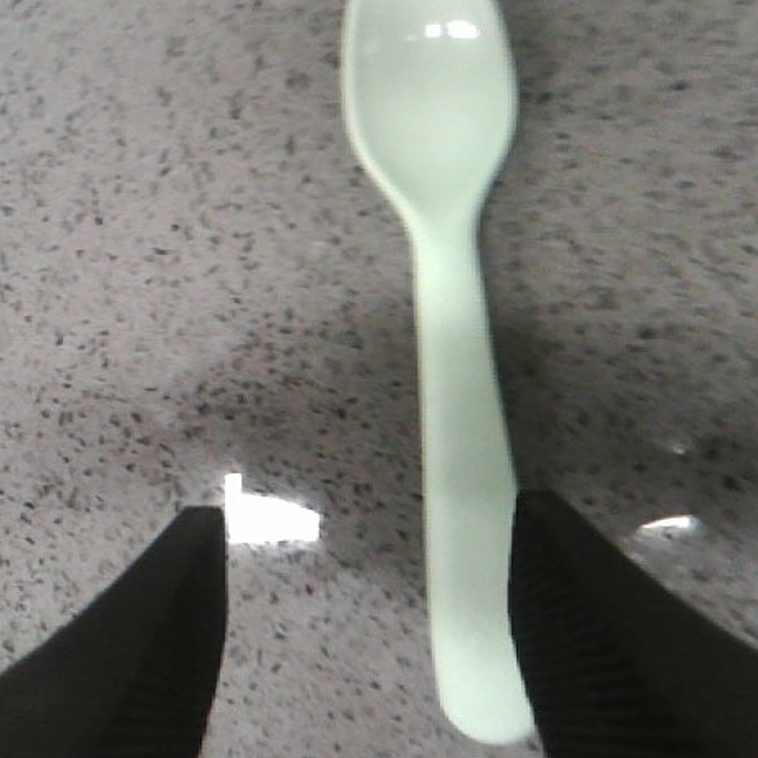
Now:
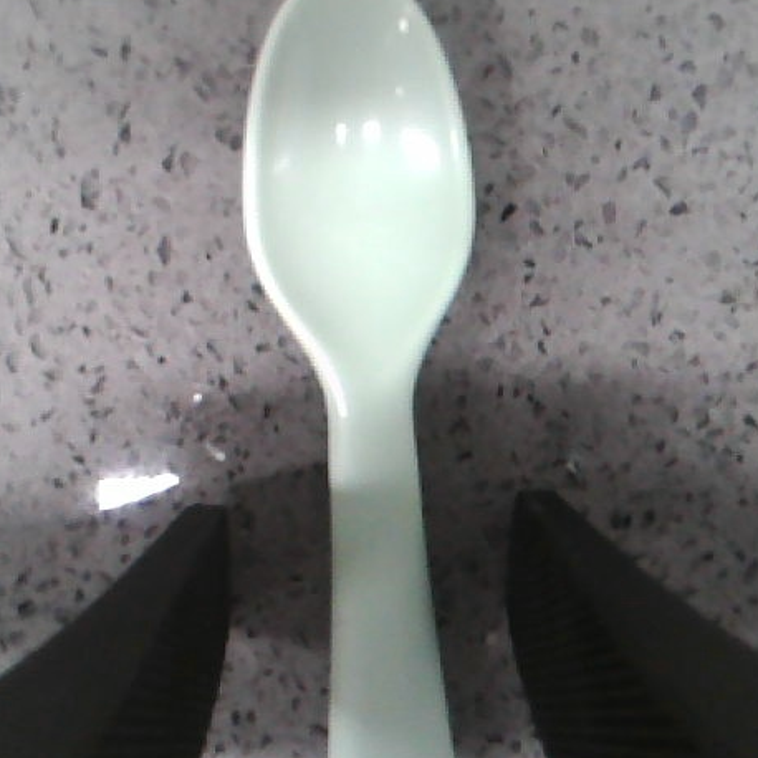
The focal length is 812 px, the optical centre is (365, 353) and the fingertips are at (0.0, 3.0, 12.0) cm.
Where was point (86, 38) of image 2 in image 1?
out of view
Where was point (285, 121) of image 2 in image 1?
[373, 18]
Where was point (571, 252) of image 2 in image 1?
[595, 124]
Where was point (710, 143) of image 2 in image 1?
[701, 33]
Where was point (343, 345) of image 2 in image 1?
[421, 202]
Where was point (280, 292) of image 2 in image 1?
[370, 155]
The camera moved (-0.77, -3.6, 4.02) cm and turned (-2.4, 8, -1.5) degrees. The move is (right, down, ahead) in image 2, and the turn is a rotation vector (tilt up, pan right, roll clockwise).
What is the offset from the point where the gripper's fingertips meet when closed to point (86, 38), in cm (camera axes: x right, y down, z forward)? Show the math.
Same point in image 1: out of view, so can't triangulate
Depth ≈ 12.5 cm
Right of the camera = (x - centre x) × depth / focal length = (86 - 365) × 12.5 / 812 = -4.3 cm
Down from the camera = (y - centre y) × depth / focal length = (38 - 353) × 12.5 / 812 = -4.8 cm
Offset = (right, down, depth) - fingertips = (-4.3, -4.8, 12.5) - (0.0, 3.0, 12.0) = (-4.3, -7.8, 0.5) cm
Between the fingers? no
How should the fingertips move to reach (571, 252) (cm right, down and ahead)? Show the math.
Same point in image 1: (595, 124)
Lens distortion: small
With the camera's turn undone = (595, 124) rotated by (2.4, -8, 1.5) degrees = (485, 99)
Disparity in y = 99 - 252 = -153 px
Pixels from centre = 99 - 353 = -254 px
Depth = (focal length × move down - pixels from centre × move ahead) / disparity = (812 × (-3.6) - (-254) × 4.02) / (-153) = (-2923.2 - (-1021.08)) / (-153) = -1902.12 / (-153) = 12.4 cm
Right of the camera = (x - centre x) × depth / focal length = (571 - 365) × 12.4 / 812 = 3.1 cm
Down from the camera = (y - centre y) × depth / focal length = (252 - 353) × 12.4 / 812 = -1.5 cm
Offset = (right, down, depth) - fingertips = (3.1, -1.5, 12.4) - (0.0, 3.0, 12.0) = (3.1, -4.5, 0.4) cm
Between the fingers? no
